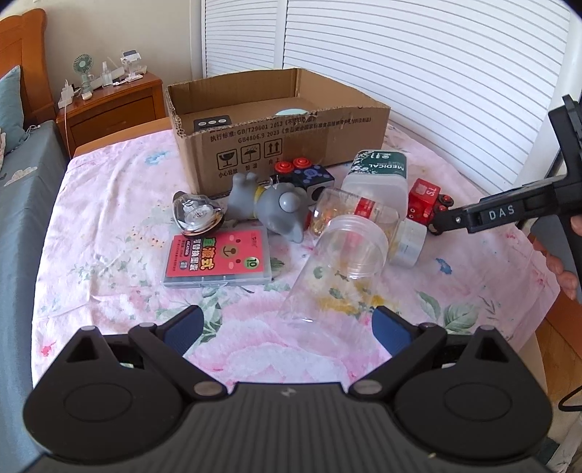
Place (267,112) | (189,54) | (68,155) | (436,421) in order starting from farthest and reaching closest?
(189,54)
(68,155)
(267,112)
(436,421)

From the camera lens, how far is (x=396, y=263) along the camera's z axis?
0.210 metres

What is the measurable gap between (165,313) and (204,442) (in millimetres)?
164

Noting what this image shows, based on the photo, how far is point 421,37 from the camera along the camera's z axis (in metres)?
0.383

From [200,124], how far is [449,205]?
32.3 centimetres

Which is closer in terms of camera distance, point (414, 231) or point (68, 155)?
point (414, 231)

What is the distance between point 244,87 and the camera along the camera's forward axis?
422mm

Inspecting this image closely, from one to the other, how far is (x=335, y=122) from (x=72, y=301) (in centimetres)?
31.7

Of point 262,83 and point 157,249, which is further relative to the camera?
point 262,83

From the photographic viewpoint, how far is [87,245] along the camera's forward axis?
0.220m

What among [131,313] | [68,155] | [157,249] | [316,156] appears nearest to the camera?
[131,313]

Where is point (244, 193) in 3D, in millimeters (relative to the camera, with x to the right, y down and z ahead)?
(-36, -42, 222)

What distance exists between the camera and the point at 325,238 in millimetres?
186

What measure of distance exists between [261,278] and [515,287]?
262mm

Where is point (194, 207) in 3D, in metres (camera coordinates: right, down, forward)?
(-0.083, -0.032, 0.228)

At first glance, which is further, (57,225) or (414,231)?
(57,225)

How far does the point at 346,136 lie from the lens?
0.293m

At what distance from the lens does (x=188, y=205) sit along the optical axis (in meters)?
0.235

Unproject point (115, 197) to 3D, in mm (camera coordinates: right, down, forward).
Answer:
(-203, -55, 270)

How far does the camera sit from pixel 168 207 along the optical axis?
263mm

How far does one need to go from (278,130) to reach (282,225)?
0.339 feet

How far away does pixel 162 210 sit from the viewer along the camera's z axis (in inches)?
10.22

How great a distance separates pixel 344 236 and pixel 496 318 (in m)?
0.168
